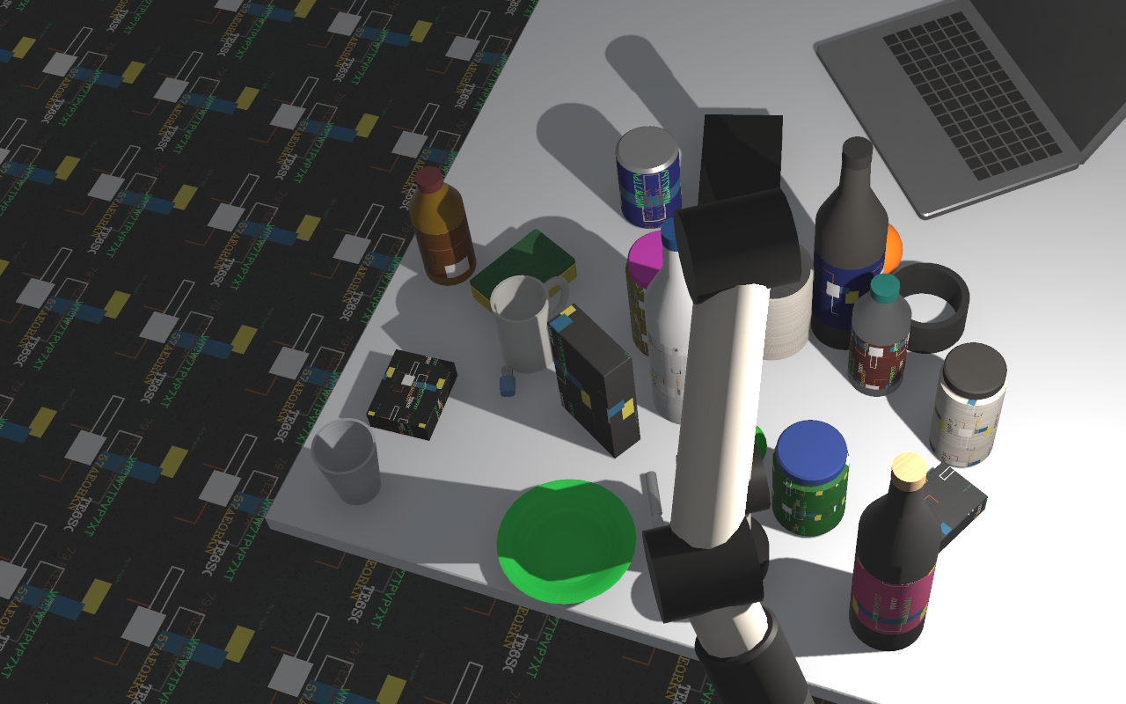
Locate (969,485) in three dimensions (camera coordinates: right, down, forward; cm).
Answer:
(42.5, 13.9, 170.8)

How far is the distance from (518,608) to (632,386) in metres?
0.972

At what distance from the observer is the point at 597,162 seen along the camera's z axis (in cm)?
204.8

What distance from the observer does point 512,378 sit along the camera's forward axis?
6.101ft

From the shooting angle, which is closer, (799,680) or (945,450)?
(799,680)

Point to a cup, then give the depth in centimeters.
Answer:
(347, 454), 180.3 centimeters

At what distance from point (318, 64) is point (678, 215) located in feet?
7.608

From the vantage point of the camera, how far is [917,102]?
6.685 feet

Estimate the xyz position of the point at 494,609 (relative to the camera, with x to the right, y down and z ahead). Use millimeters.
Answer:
(-109, 411, 2611)

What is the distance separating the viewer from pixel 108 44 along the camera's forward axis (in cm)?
343.8

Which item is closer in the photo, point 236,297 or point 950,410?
point 950,410

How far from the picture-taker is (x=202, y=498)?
2.781m

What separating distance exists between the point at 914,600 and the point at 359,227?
175.7cm

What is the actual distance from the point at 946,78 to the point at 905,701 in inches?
32.68

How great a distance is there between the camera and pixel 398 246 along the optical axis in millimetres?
3052

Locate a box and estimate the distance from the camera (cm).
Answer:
[595,380], 169.7 cm

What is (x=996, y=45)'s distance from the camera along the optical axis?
2076 millimetres

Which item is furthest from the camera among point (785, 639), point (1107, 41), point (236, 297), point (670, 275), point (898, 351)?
point (236, 297)

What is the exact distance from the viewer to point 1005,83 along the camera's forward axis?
80.33 inches
